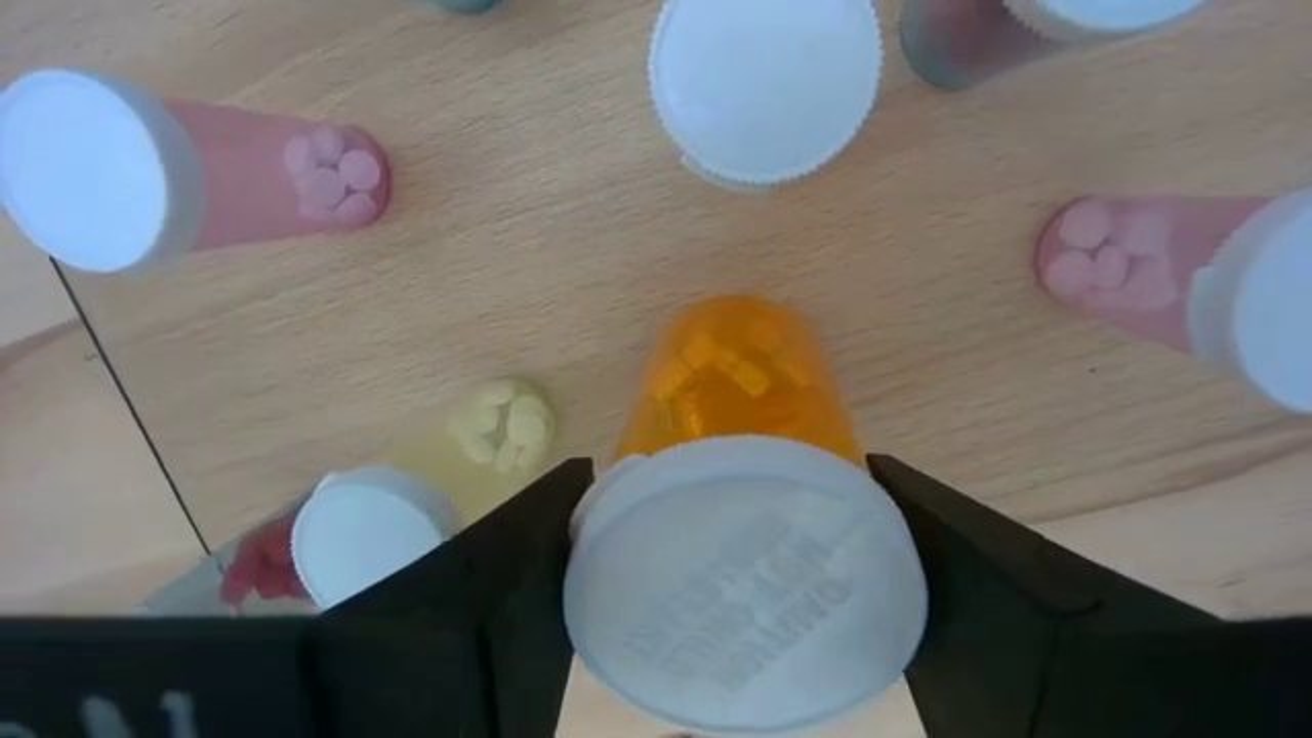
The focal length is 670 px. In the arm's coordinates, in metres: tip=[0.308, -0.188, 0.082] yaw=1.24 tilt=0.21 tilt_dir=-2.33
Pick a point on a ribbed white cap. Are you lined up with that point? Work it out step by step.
Ribbed white cap: at (743, 564)
Spot straight below the gripper: (730, 487)
Gap right in the image ~ 0.004 m
Gap up in the image ~ 0.006 m (as if seen from straight overhead; perspective puts the point's pixel below the landing spot)
Image right, in the arm's axes = (cos(yaw), sin(yaw)) = (cos(1.24), sin(1.24)) = (0.325, 0.946)
Image up, in the arm's axes = (-sin(yaw), cos(yaw)) = (-0.946, 0.325)
Move = gap right * image right + gap up * image up = 0.004 * (0.325, 0.946) + 0.006 * (-0.946, 0.325) = (-0.004, 0.006) m
Goal = tip + move = (0.308, -0.188) + (-0.004, 0.006) = (0.304, -0.182) m
Distance to move = sqrt((-0.004)**2 + 0.006**2) = 0.007 m
Lined up (within 0.02 m)? 0.007 < 0.02, so yes
